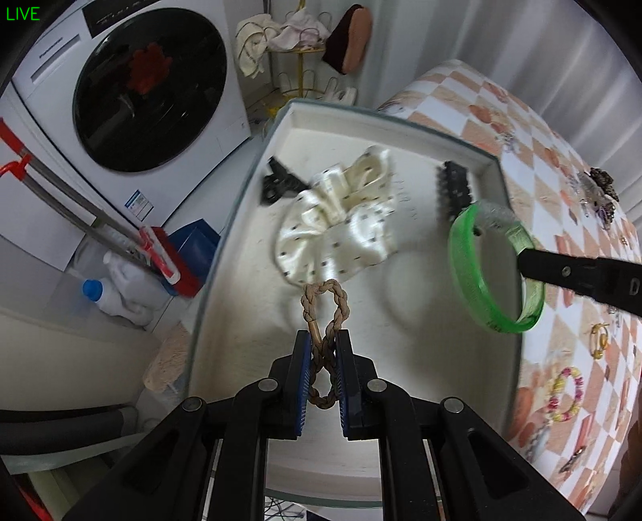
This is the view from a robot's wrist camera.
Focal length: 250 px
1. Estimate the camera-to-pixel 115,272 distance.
517 mm
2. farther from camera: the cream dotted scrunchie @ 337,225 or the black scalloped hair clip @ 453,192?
the black scalloped hair clip
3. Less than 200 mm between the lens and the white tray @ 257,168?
yes
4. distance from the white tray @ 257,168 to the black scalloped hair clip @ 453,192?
162 mm
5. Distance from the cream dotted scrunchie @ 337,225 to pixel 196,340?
107 mm
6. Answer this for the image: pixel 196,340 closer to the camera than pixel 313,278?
yes
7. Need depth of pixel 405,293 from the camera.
169 mm
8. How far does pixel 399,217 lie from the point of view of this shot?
187 mm
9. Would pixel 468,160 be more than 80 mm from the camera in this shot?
yes
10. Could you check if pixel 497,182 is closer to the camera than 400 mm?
yes
